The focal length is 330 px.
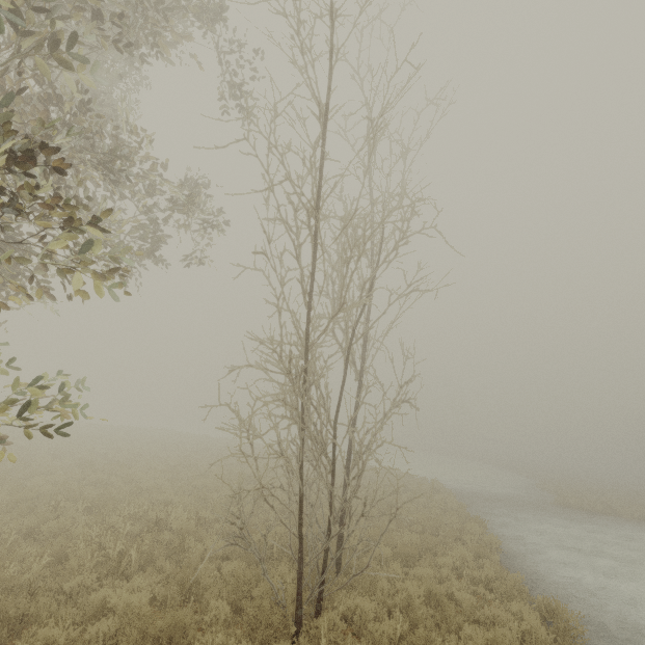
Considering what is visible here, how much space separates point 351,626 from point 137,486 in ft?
30.7

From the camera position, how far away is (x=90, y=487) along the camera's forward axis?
12.2 metres

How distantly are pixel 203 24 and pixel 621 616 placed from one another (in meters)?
17.0

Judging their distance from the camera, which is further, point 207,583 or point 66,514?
point 66,514

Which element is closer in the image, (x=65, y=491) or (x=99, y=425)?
(x=65, y=491)

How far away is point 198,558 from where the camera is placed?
7564mm

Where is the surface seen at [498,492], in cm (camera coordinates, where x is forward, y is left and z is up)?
(2509, -1322, -1282)

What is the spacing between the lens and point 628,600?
9.16m

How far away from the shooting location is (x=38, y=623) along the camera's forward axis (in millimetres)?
5131

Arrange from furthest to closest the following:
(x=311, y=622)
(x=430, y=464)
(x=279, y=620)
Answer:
(x=430, y=464)
(x=311, y=622)
(x=279, y=620)

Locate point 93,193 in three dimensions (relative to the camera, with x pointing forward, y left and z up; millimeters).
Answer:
(8144, 5598, 3156)

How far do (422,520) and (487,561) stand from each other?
302 cm

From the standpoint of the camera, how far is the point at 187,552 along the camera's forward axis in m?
7.70

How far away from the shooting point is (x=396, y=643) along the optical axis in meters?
5.62

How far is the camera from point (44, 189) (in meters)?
2.85

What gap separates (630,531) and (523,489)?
37.8 ft

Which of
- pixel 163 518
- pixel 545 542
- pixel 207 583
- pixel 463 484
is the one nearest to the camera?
pixel 207 583

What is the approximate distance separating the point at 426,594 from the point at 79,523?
877cm

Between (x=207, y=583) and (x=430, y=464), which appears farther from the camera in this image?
(x=430, y=464)

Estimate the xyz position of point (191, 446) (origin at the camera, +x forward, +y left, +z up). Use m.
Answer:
(27.94, 10.92, -10.33)
